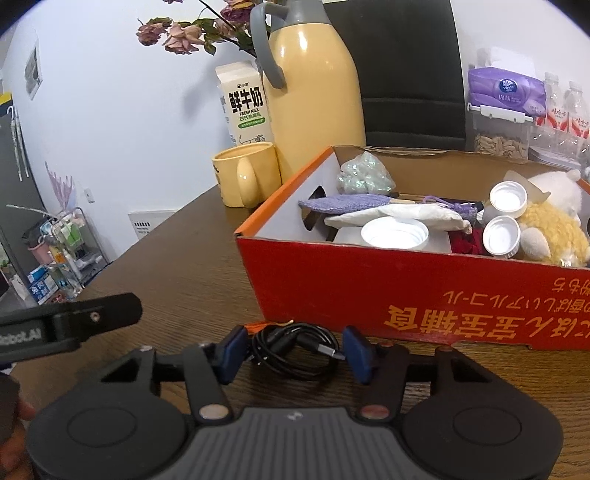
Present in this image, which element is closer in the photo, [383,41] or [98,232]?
[383,41]

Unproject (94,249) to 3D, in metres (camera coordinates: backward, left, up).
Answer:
(-1.407, 1.281, 0.110)

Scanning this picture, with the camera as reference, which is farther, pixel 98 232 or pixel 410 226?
pixel 98 232

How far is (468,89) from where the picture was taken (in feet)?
1.05

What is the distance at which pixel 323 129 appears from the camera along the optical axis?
1.083 feet

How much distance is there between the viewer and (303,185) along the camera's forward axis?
9.25 inches

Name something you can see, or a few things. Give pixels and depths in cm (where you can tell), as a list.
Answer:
- coiled black cable [295,346]
- counter [176,272]: 27.6 cm
- red box [405,292]: 13.2 cm

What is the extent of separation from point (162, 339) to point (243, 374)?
84mm

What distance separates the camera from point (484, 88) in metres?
0.28

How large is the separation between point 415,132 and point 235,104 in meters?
0.32

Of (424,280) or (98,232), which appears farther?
(98,232)

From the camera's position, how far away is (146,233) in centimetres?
107.7

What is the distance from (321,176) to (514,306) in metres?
0.22

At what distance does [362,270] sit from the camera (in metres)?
0.13

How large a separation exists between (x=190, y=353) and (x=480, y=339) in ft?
0.51

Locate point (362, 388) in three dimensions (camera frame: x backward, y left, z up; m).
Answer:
(-0.140, -0.037, -0.068)

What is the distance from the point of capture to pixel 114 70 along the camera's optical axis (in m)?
0.64

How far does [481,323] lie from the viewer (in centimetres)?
12.6
